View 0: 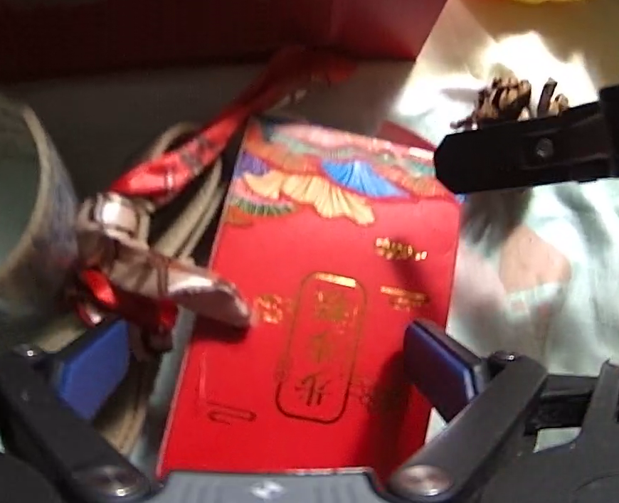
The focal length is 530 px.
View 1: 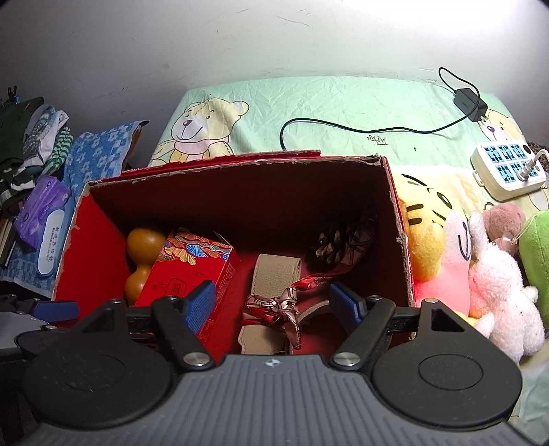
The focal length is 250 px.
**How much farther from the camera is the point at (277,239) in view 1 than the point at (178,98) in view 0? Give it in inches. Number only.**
3

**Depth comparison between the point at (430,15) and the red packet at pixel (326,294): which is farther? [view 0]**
point at (430,15)

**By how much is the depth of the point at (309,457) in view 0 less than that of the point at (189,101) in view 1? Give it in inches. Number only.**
13

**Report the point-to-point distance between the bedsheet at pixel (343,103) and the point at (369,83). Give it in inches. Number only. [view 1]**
4

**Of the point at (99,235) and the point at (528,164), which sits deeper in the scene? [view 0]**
point at (99,235)

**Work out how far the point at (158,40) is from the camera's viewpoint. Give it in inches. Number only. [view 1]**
15

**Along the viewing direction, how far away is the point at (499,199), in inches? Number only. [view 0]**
9

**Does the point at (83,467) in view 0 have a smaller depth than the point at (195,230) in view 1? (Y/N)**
Y.

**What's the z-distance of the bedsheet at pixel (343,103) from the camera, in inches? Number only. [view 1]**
16

